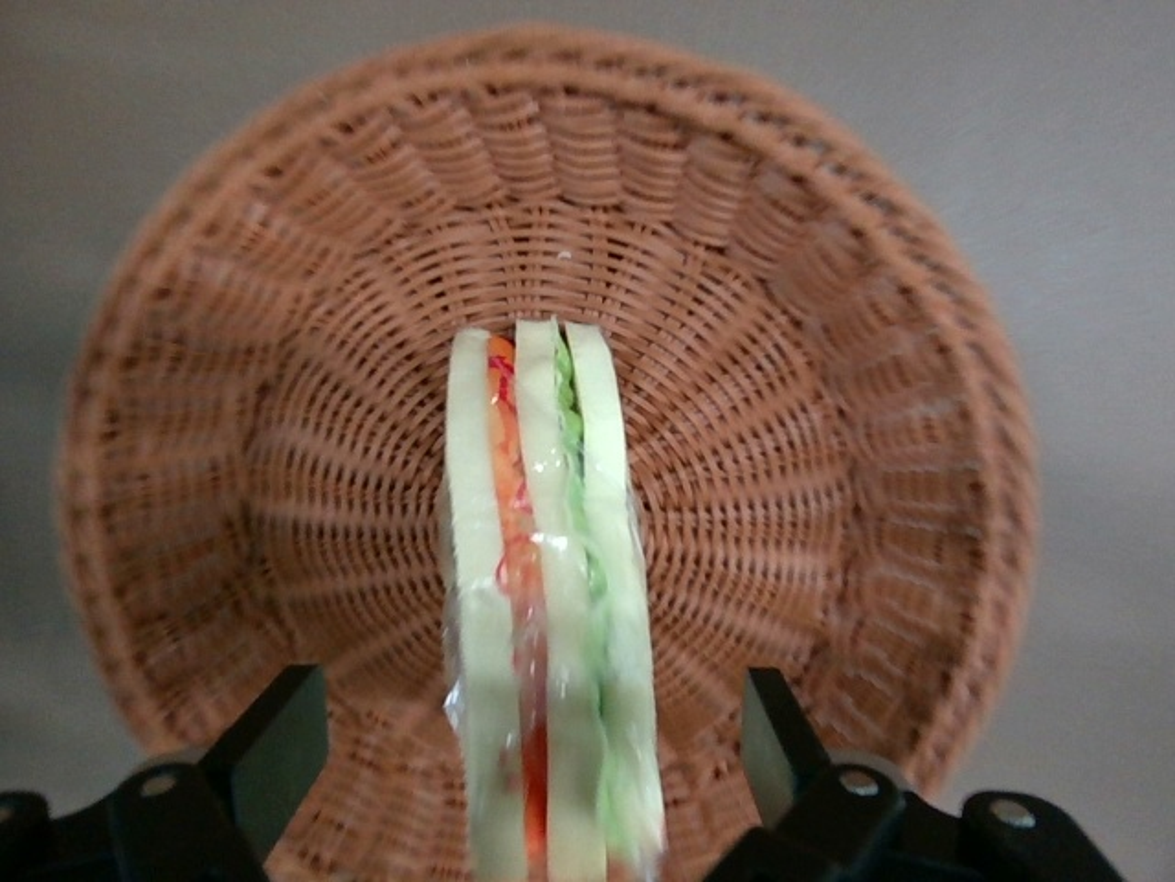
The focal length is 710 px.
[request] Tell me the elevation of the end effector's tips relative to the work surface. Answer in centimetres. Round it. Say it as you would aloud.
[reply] eleven centimetres
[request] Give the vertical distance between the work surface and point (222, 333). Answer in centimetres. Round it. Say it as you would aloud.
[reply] three centimetres
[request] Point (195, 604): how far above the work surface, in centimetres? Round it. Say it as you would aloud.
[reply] three centimetres
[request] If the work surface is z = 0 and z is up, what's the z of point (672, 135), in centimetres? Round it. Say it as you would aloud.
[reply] four centimetres
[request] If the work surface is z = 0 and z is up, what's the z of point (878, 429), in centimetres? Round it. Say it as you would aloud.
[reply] two centimetres
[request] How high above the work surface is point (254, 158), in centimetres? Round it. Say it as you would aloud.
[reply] five centimetres
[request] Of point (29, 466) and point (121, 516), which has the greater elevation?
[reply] point (121, 516)
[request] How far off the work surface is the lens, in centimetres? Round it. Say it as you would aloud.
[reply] twenty-five centimetres
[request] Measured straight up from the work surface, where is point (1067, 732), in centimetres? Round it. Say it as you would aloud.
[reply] zero centimetres
